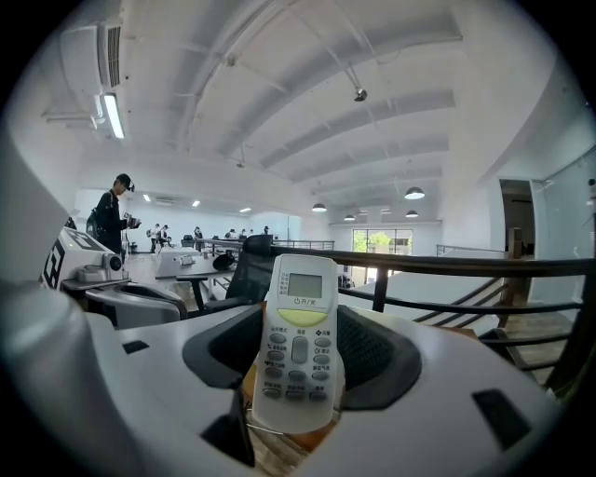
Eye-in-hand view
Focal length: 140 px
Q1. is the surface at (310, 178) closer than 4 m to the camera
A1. No

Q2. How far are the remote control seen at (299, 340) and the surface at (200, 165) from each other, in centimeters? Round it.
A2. I get 481 cm.

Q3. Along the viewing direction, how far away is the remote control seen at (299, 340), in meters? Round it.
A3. Around 0.08 m.

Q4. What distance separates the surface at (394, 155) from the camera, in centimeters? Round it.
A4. Approximately 322 cm.

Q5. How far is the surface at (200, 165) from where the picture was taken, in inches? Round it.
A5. It's roughly 130 in from the lens.

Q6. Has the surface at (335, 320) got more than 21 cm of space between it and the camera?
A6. No

